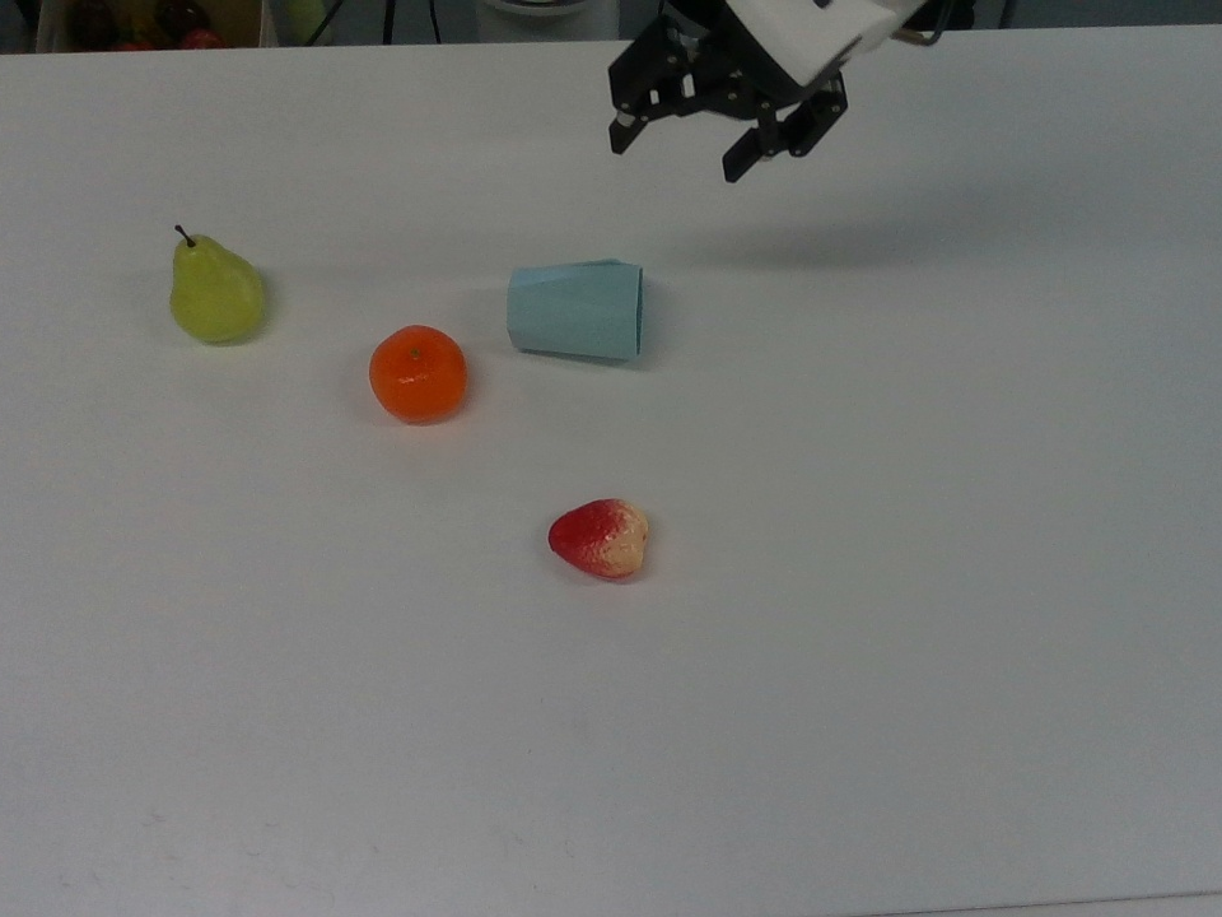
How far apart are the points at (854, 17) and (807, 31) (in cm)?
3.1
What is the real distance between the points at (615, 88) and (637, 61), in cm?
2.4
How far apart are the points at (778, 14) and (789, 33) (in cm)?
1.1
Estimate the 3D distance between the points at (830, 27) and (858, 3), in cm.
2.3
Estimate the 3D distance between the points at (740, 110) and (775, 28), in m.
0.143
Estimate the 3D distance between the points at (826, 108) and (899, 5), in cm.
12.9
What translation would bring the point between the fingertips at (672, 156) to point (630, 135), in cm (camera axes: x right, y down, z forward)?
-2.9, -0.2, -4.3
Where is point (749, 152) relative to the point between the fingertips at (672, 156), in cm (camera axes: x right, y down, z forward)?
5.2, -0.2, -0.4
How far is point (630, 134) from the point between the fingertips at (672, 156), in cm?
5.3
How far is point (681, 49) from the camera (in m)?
0.676
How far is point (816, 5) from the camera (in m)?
0.586
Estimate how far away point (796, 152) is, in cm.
77.2
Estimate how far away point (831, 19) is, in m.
0.587
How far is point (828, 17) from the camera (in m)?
0.587
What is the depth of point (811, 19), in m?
0.583
